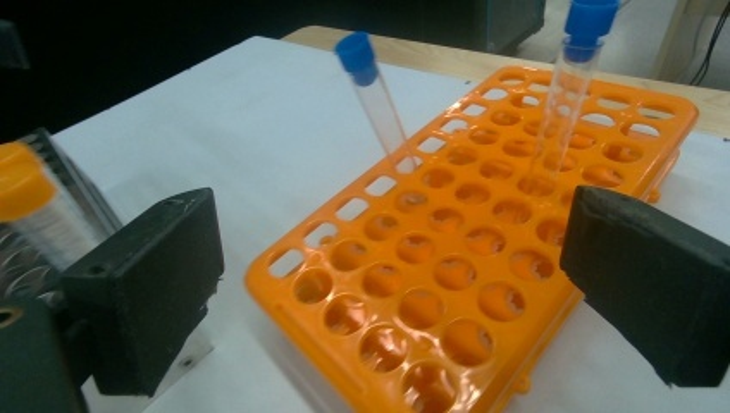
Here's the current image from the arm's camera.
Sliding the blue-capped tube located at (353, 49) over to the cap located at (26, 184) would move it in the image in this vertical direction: down.
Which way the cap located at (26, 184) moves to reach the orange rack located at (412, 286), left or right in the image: right.
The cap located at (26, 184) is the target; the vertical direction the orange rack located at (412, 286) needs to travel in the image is up.
